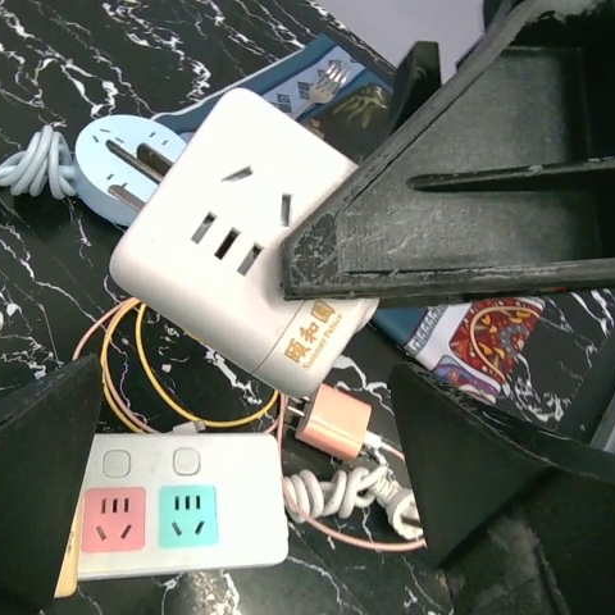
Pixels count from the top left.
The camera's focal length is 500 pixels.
Discarding the one that sits lower in the picture, which of the white power strip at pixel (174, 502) or the white cube plug adapter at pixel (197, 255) is kept?
1: the white cube plug adapter
2: the white power strip
1
Towing the white power strip and the white cube plug adapter away from the lens together, is the white power strip the trailing one?
1: no
2: yes
1
Does a leftward nudge carry the white cube plug adapter away from the centre or toward the centre of the image?
1: away from the centre
2: toward the centre
1
If both were identical tools, which would look larger to this wrist camera, the white cube plug adapter or the white power strip?
1: the white power strip
2: the white cube plug adapter
2
From the camera's view, which side of the white power strip, left or right, is nearer to the gripper?
1: left
2: right
2
If someone accidentally deleted half the image and the white power strip vanished, which half went, left or right?
1: left
2: right
1
